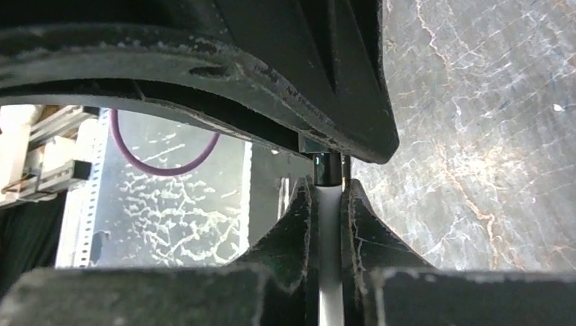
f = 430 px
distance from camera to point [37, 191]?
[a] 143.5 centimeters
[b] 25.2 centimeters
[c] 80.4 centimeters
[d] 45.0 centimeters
c
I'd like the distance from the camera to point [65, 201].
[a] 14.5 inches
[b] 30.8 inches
b
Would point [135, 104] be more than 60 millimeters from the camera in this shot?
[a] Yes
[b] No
a
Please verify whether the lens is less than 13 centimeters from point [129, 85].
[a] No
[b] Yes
b
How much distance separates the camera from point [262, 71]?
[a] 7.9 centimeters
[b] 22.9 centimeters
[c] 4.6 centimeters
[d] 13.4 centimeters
a
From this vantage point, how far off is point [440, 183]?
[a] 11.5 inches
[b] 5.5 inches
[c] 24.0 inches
a
